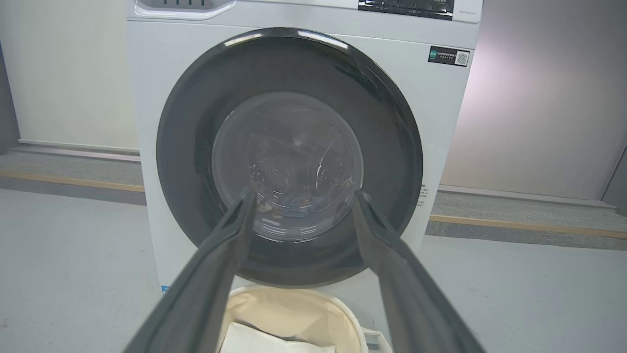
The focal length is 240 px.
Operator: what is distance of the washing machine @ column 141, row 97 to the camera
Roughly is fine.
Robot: 42 cm
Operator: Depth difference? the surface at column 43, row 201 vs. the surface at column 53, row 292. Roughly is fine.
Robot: 50 cm
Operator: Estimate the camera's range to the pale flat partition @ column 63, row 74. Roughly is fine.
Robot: 122 cm
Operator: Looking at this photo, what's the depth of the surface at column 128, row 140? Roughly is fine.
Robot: 136 cm
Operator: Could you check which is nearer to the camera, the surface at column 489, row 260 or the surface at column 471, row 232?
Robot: The surface at column 489, row 260
